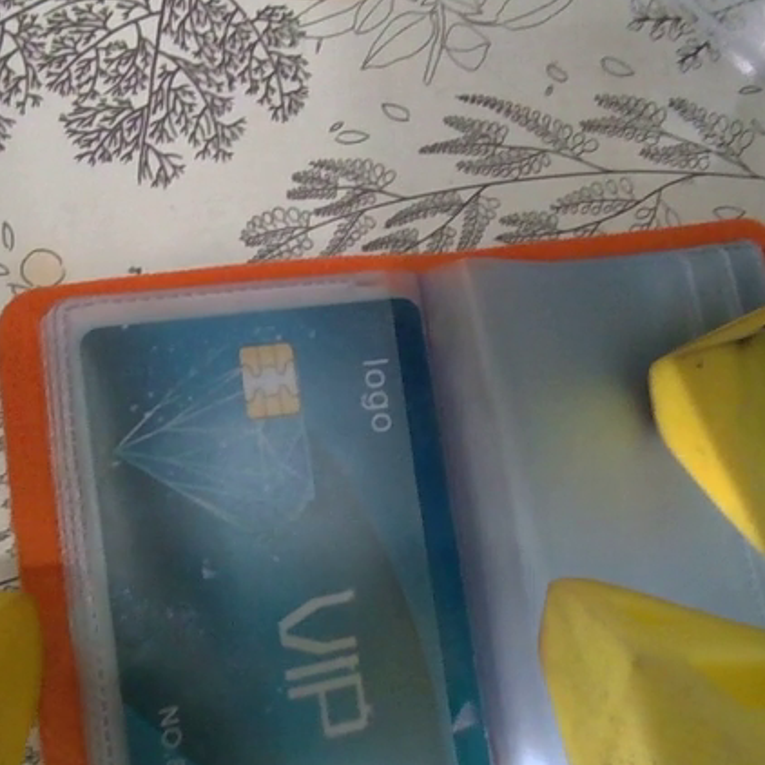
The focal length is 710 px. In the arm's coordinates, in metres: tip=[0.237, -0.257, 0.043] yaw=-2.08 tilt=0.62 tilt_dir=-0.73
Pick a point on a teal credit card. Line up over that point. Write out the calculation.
Teal credit card: pixel (294, 651)
Spot straight below the gripper: (274, 597)
Error right in the picture ≈ 0.004 m
Error up in the picture ≈ -0.008 m
Picture right, in the arm's axes = (cos(yaw), sin(yaw)) = (cos(-2.08), sin(-2.08)) = (-0.487, -0.873)
Picture up, in the arm's axes = (-sin(yaw), cos(yaw)) = (0.873, -0.487)
Move = error right * picture right + error up * picture up = 0.004 * (-0.487, -0.873) + (-0.008) * (0.873, -0.487) = (-0.009, 0.000) m
Target = tip + move = (0.237, -0.257) + (-0.009, 0.000) = (0.228, -0.257) m
Length of the move = sqrt((-0.009)^2 + 0.000^2) = 0.009 m
Lined up before moving (within 0.02 m)? 0.009 < 0.02, so yes
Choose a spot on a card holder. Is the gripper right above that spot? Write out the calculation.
Card holder: pixel (334, 619)
Spot straight below the gripper: (274, 597)
Error right in the picture ≈ 0.010 m
Error up in the picture ≈ -0.003 m
Picture right, in the arm's axes = (cos(yaw), sin(yaw)) = (cos(-2.08), sin(-2.08)) = (-0.487, -0.873)
Picture up, in the arm's axes = (-sin(yaw), cos(yaw)) = (0.873, -0.487)
Move = error right * picture right + error up * picture up = 0.010 * (-0.487, -0.873) + (-0.003) * (0.873, -0.487) = (-0.007, -0.007) m
Target = tip + move = (0.237, -0.257) + (-0.007, -0.007) = (0.230, -0.264) m
Length of the move = sqrt((-0.007)^2 + (-0.007)^2) = 0.010 m
Lined up (within 0.02 m)? 0.010 < 0.02, so yes
